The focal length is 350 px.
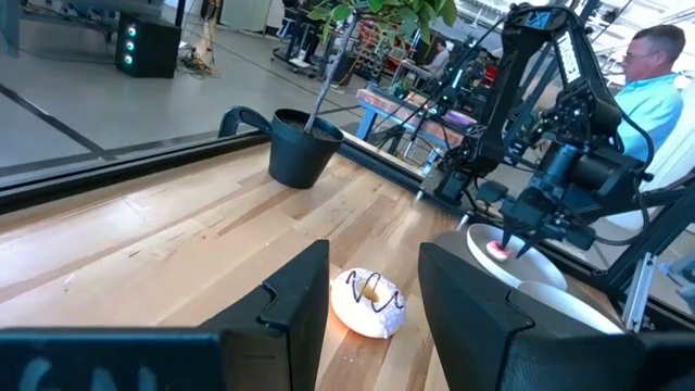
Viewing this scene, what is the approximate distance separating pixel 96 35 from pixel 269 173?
182.43 inches

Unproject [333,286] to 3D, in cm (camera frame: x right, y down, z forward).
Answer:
(-1.8, 9.7, 39.0)

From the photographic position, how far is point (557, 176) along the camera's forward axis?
516mm

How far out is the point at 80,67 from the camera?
305.9 centimetres

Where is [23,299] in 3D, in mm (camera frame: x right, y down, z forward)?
(-253, 78, 270)

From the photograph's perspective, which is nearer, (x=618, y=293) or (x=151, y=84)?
(x=618, y=293)

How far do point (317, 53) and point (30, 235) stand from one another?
5.401 m

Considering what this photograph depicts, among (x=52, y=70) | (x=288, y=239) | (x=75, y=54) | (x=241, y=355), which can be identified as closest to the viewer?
(x=241, y=355)

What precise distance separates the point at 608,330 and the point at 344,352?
1.465ft

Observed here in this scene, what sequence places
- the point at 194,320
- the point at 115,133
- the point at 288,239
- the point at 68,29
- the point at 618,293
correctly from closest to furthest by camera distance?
the point at 194,320 < the point at 288,239 < the point at 618,293 < the point at 115,133 < the point at 68,29

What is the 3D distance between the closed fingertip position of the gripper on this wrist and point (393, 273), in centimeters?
39.8

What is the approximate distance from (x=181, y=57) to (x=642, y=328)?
14.976 feet

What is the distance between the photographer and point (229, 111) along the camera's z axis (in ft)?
2.315

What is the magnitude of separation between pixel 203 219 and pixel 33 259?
0.166 m

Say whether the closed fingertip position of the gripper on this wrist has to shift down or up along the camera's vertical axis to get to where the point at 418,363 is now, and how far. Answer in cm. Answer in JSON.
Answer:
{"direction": "down", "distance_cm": 15.4}

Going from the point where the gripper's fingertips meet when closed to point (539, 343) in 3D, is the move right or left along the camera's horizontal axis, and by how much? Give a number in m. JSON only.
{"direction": "right", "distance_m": 0.019}

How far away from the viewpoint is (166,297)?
32.1cm

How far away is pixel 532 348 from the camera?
55 millimetres

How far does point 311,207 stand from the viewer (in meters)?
0.566

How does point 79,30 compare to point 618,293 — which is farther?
point 79,30

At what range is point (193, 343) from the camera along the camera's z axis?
0.034 metres

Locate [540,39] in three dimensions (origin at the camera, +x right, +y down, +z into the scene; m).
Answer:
(0.345, -0.289, 0.633)

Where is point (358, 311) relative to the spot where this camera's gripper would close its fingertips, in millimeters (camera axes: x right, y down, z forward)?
(-1, 97, 253)

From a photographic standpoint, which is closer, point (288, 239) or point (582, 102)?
point (288, 239)

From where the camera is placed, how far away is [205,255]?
38.5 centimetres

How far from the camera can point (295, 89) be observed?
5.198 metres

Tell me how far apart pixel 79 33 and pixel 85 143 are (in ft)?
8.763
